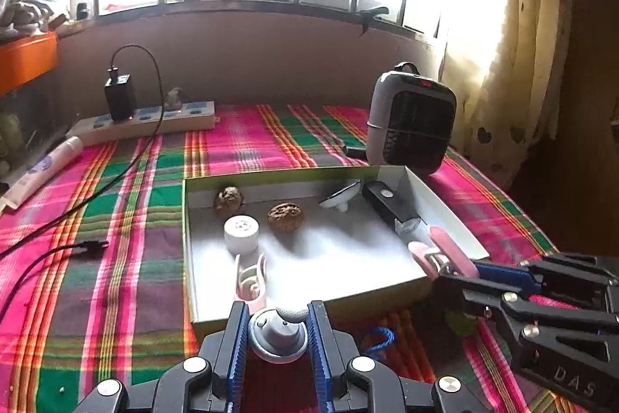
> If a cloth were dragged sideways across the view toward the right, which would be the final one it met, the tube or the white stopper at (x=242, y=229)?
the white stopper
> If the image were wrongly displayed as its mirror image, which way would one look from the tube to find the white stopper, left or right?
left
